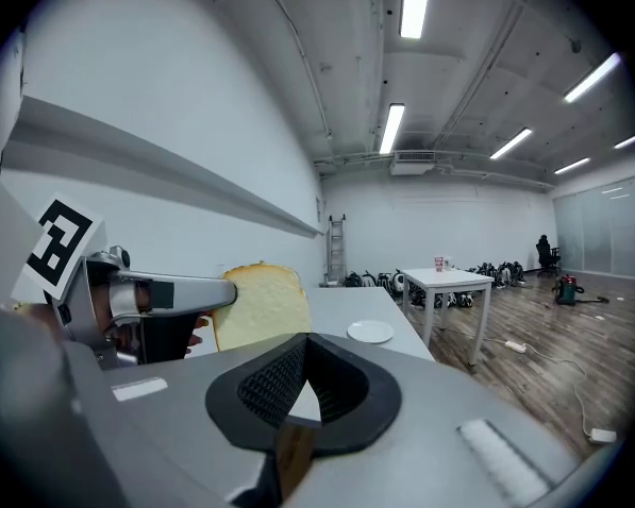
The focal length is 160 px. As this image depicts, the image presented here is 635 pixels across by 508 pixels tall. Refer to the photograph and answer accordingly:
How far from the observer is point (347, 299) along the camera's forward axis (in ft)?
2.924

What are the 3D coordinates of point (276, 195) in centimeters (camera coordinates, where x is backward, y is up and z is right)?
(-141.8, 55.3, -38.5)

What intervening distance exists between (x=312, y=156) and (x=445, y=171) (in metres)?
3.181

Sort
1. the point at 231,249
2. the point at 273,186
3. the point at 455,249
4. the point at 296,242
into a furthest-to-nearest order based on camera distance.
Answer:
the point at 455,249
the point at 296,242
the point at 273,186
the point at 231,249

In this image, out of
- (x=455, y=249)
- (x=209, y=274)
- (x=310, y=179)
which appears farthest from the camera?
(x=455, y=249)

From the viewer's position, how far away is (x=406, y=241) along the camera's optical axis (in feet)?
11.588

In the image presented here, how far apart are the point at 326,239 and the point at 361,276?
4.110ft

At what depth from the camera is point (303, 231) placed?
2.647 meters

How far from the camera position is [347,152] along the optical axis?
125.37 inches

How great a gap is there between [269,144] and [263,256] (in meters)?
1.072

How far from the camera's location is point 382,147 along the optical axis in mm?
2386

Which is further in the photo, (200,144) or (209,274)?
(209,274)

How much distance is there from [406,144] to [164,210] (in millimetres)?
4331

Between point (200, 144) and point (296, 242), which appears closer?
point (200, 144)

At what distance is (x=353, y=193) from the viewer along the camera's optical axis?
3855 millimetres

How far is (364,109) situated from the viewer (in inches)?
78.15

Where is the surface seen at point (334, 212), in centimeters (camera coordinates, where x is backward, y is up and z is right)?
(-398.1, 106.2, 43.5)

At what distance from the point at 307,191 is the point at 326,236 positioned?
158.7cm

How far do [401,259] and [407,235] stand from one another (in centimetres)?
59.7

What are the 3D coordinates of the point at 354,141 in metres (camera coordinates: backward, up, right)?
(-2.819, 2.259, 0.773)

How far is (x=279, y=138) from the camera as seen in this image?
150.5 centimetres

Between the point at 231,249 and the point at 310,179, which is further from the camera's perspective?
the point at 310,179

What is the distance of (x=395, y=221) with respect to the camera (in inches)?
142.02
